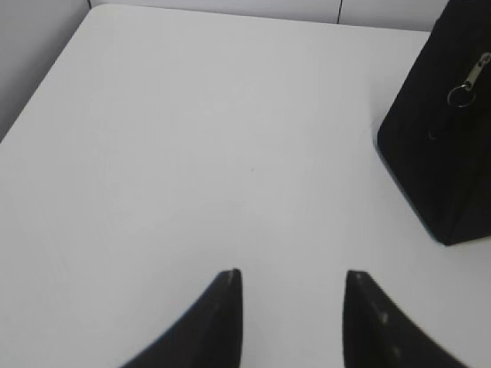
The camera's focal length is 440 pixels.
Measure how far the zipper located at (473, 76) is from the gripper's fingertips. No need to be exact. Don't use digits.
Thirteen inches.
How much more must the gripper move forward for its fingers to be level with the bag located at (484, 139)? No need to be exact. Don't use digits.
Ten inches.
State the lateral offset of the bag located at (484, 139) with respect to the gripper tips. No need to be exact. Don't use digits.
Right by six inches.
